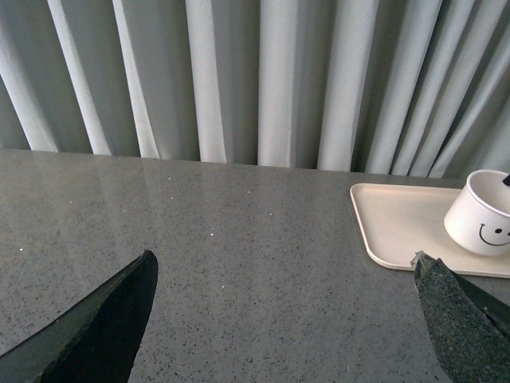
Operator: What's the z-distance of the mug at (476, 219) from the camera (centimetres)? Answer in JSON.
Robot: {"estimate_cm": 40.5}
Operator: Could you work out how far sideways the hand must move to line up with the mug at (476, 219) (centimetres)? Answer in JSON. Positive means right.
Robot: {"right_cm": 27.8}
